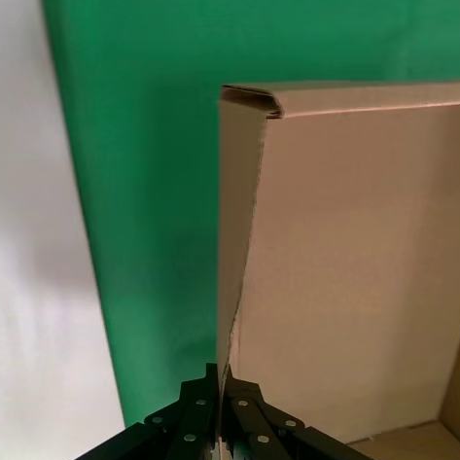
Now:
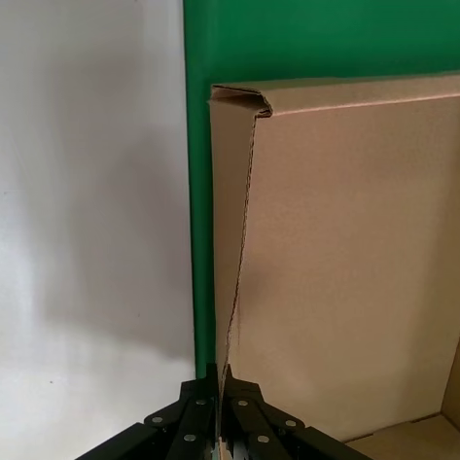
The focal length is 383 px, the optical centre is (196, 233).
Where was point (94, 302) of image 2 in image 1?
out of view
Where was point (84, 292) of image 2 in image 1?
out of view
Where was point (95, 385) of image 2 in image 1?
[2, 294]
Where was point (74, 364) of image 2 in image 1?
out of view
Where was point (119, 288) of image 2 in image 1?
[11, 200]
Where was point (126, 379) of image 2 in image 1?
[31, 288]
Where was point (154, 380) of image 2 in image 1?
[58, 289]
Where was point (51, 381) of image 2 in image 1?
out of view
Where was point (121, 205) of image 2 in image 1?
[2, 125]
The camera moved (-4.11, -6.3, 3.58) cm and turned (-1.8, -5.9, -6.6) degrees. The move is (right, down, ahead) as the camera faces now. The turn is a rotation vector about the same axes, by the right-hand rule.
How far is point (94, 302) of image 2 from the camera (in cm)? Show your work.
Same point in image 1: out of view, so can't triangulate
Estimated depth ≈ 18.5 cm
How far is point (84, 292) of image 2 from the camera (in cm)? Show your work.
Same point in image 1: out of view, so can't triangulate
Estimated depth ≈ 18.2 cm
